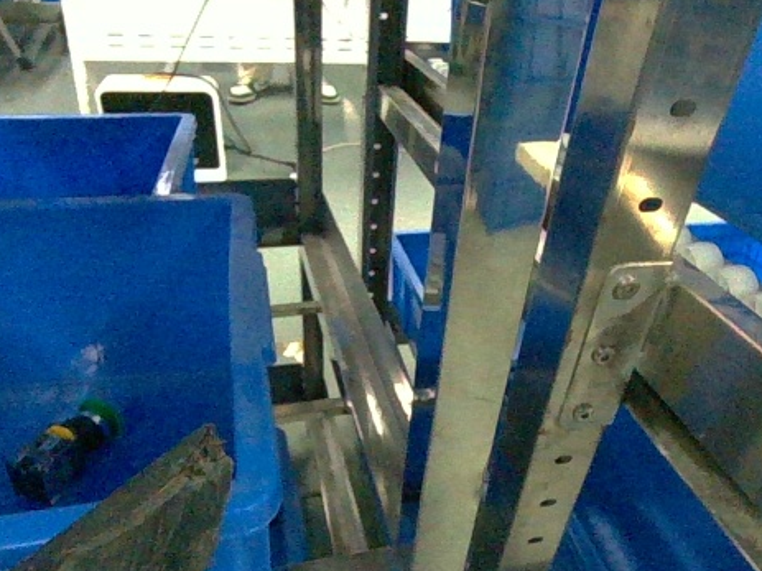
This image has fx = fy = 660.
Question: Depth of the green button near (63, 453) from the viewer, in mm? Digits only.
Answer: 479

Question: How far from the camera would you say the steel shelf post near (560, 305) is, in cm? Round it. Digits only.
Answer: 37

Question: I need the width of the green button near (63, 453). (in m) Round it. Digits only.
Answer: 0.04

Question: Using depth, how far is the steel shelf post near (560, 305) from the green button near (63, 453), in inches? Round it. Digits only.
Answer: 15

